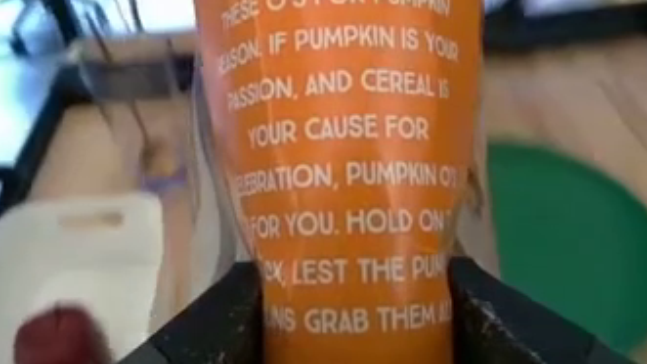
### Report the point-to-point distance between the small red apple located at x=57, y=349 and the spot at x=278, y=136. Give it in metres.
The distance is about 0.374 m.

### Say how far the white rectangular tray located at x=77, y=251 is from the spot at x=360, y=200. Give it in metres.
0.491 m

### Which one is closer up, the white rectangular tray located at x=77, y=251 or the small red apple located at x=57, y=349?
The closer one is the small red apple.

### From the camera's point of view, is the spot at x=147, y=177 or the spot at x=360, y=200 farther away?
I'd go with the spot at x=147, y=177.

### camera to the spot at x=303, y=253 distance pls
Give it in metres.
Roughly 0.091 m.

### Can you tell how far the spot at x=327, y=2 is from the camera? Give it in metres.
Depth: 0.092 m.

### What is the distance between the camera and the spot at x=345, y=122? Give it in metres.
Around 0.091 m.

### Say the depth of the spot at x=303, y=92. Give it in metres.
0.092 m or so.

